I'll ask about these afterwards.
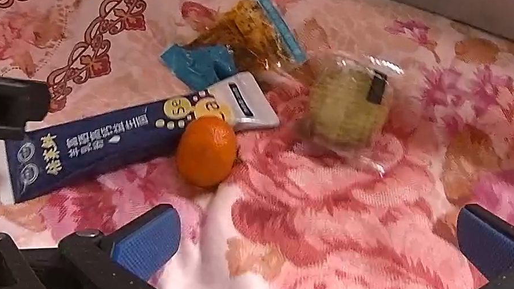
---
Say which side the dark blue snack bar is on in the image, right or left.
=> left
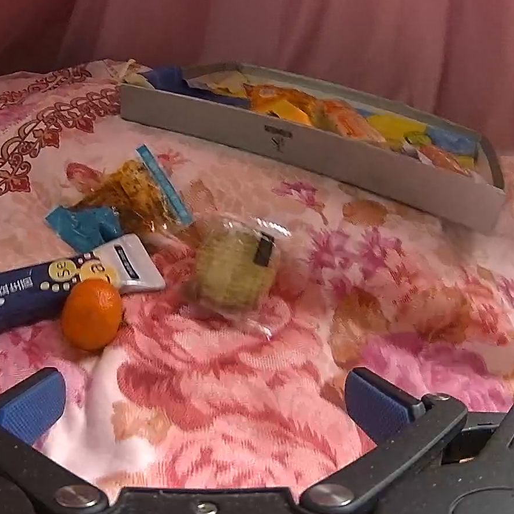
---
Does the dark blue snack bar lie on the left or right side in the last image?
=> left
